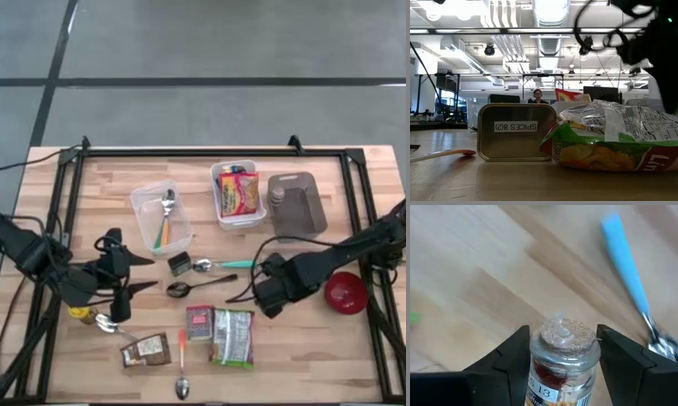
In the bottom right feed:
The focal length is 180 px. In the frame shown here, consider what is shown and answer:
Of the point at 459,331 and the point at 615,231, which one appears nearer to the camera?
the point at 615,231

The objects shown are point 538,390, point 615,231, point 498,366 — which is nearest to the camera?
point 498,366

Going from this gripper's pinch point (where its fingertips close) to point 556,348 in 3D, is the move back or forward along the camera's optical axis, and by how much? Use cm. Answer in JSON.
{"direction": "back", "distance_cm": 2.7}

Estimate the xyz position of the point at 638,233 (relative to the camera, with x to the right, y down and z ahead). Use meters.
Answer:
(0.077, -0.058, 0.144)

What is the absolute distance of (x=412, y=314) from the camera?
0.467 feet

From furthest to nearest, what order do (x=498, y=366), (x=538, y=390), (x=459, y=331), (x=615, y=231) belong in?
(x=459, y=331) → (x=615, y=231) → (x=538, y=390) → (x=498, y=366)

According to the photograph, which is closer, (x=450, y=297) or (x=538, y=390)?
(x=538, y=390)

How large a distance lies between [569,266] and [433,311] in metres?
0.115

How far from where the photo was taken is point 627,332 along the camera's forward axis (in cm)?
16.6

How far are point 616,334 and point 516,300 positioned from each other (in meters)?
0.086

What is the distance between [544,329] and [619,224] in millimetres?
96

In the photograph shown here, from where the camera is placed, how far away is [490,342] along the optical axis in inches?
6.24

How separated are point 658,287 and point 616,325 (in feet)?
0.164

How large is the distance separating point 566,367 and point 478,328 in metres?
0.101

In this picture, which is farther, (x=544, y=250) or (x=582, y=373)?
(x=544, y=250)

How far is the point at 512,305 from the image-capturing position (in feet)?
0.498

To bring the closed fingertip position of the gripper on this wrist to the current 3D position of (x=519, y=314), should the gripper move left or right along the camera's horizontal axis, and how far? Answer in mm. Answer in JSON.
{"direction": "left", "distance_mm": 35}

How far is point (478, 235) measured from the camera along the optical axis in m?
0.136

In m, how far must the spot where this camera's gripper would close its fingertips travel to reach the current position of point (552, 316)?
0.049

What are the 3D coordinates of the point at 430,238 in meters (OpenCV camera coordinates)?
(-0.083, -0.049, 0.135)

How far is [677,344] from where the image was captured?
0.552ft

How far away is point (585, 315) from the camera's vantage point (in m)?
0.159

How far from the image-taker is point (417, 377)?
0.036 meters

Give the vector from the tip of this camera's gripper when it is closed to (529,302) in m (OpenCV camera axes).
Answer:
(-0.026, -0.020, 0.043)

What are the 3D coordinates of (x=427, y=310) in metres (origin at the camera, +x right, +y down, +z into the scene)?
(-0.093, 0.004, 0.148)

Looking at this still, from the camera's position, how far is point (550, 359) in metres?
0.080

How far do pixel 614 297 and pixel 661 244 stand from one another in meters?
0.059
